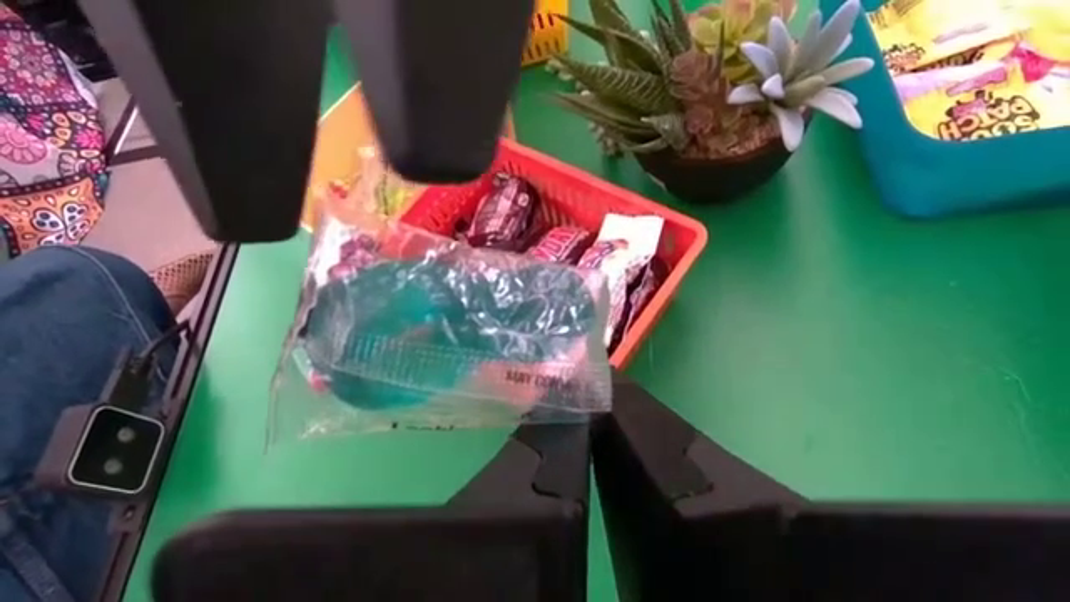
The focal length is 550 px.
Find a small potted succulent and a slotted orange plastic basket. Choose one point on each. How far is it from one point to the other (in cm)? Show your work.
Small potted succulent: at (708, 89), depth: about 24.0 cm
Slotted orange plastic basket: at (580, 198), depth: about 29.1 cm
Offset in the image plane: about 6.5 cm
Depth offset = 29.1 - 24.0 = 5.1 cm
Total distance = sqrt(offset in the image plane^2 + depth offset^2) = sqrt(6.5^2 + 5.1^2) = 8.3 cm
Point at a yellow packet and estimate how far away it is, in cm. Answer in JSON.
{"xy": [987, 107], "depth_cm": 27.2}
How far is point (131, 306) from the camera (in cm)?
40.7
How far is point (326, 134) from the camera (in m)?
0.359
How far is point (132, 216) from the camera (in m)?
1.860
